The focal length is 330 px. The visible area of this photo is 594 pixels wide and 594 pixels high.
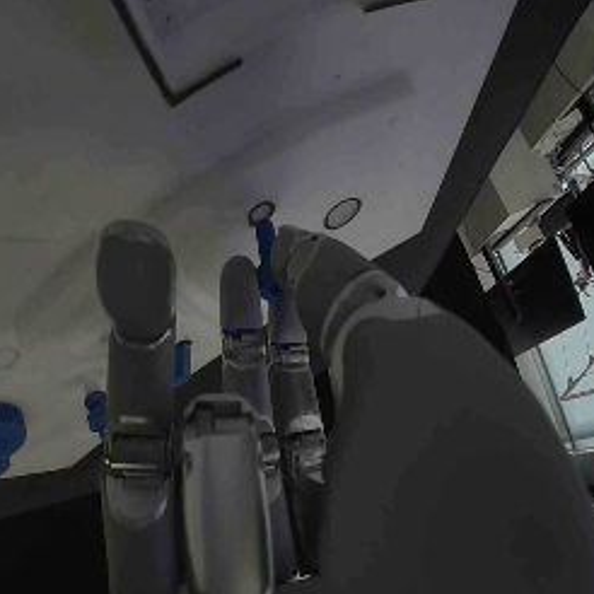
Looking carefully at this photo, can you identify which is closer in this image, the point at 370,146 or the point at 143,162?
the point at 143,162

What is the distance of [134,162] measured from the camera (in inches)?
3.77

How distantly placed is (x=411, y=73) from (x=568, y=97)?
950mm

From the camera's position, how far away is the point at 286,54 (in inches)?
3.59

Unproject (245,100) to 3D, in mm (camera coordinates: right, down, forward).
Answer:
(-17, -50, 99)

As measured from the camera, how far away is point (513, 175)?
3.880 feet

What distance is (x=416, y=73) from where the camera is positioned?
117 millimetres

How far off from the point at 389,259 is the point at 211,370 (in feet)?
0.604

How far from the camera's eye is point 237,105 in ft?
0.327

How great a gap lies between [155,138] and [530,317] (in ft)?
5.445

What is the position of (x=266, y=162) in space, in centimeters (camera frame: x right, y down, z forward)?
(-1.2, -4.0, 11.9)

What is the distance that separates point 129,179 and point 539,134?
1103mm

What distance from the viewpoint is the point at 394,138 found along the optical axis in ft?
0.476

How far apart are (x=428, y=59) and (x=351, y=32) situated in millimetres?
41

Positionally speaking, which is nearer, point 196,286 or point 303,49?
point 303,49

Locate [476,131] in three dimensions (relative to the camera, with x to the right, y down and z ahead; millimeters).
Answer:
(106, -88, 176)

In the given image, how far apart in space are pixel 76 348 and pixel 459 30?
0.657 feet

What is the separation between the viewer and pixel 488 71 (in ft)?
0.433

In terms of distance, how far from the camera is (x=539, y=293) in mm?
1244

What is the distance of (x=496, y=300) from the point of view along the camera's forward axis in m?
1.352

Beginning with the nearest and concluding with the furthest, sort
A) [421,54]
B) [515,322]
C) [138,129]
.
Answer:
[138,129], [421,54], [515,322]

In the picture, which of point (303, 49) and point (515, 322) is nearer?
point (303, 49)

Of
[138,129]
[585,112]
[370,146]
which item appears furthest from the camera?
[585,112]
